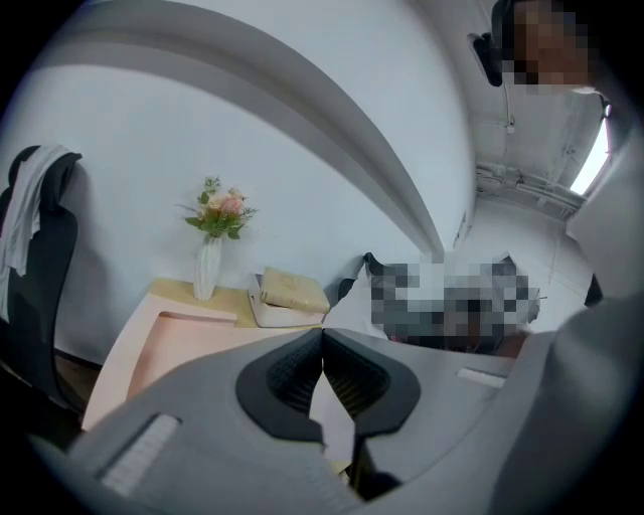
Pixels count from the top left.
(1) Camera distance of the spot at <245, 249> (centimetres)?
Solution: I'd say 52.0 cm.
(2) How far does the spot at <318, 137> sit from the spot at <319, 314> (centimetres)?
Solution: It's about 67.8 cm.
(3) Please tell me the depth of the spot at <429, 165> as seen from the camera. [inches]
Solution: It's roughly 27.9 in from the lens.
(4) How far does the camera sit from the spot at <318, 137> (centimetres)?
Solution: It's 49.2 cm away.
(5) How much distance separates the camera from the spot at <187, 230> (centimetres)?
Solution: 38.7 cm or so.
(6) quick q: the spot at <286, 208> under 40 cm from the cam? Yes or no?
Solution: No.
